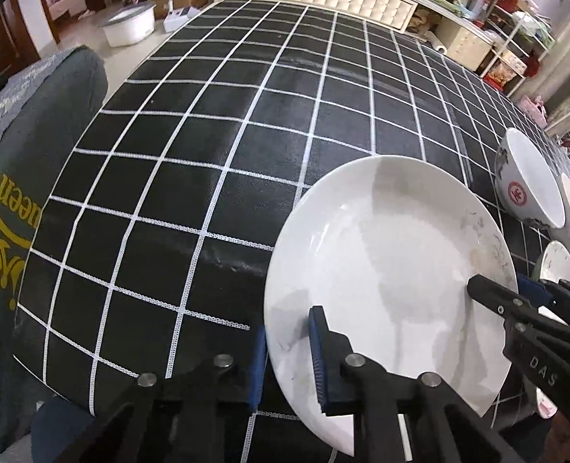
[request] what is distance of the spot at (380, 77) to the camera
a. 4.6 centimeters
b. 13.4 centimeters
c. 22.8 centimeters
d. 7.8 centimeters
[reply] c
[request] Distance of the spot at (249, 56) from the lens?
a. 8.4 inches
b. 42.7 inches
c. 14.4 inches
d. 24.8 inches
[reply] a
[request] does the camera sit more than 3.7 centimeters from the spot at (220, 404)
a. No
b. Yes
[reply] b
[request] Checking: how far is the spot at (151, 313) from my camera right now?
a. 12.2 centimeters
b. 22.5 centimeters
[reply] a
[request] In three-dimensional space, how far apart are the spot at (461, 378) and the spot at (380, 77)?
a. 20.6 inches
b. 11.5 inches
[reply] b
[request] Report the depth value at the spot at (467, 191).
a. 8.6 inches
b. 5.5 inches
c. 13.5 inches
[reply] b
